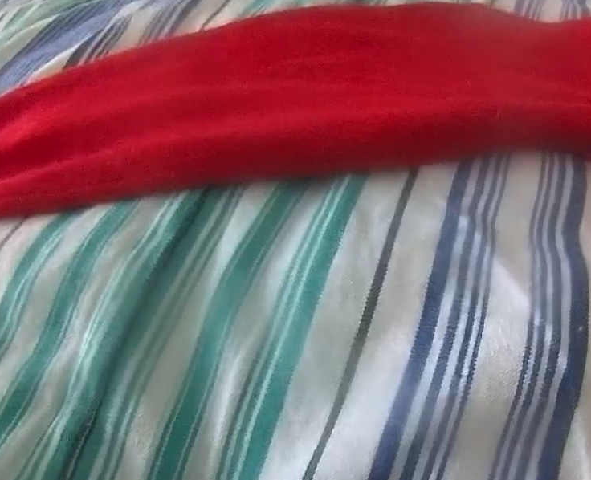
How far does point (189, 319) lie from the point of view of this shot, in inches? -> about 4.8 inches
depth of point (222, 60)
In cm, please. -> about 19.8 centimetres
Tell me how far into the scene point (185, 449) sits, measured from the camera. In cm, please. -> about 10.0 centimetres
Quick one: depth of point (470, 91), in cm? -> about 17.9 centimetres
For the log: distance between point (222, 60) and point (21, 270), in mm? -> about 113 millimetres
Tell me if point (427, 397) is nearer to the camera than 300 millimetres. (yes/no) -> yes
